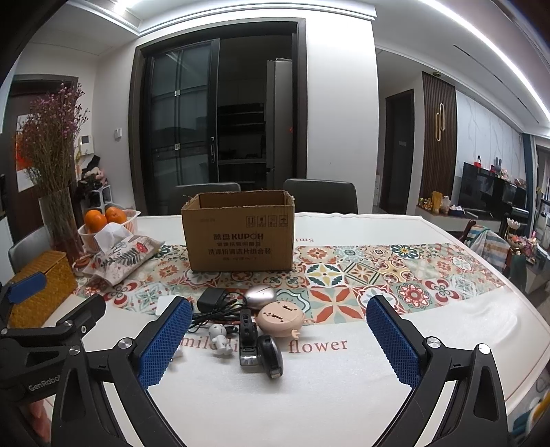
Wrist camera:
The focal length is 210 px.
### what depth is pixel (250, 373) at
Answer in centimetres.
23.7 cm

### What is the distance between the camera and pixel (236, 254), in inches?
17.3 in

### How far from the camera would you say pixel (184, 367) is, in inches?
9.2 in

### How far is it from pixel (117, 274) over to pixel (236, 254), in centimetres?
28.3 cm

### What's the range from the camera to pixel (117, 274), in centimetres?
36.7 cm

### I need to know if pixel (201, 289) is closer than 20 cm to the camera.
no

